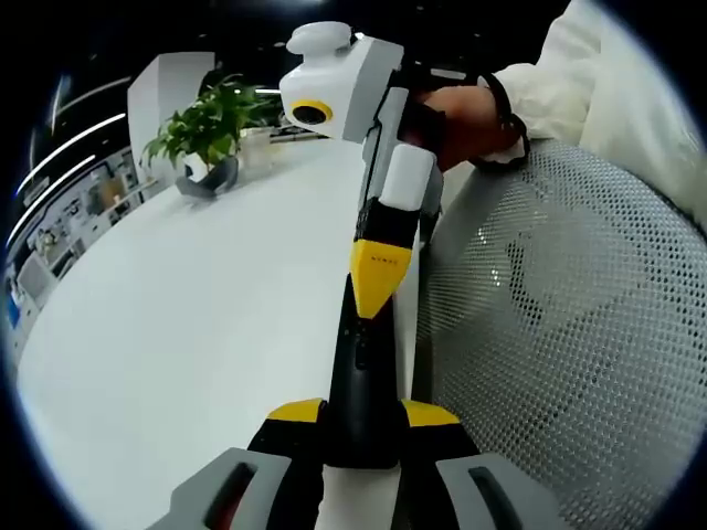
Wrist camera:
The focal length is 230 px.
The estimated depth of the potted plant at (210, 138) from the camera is 41 centimeters.
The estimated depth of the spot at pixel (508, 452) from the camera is 9 centimeters.
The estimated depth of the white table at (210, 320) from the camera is 18 centimeters.
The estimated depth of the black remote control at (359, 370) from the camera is 11 centimeters.
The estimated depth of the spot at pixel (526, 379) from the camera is 10 centimeters.
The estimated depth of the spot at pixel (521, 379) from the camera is 10 centimeters.
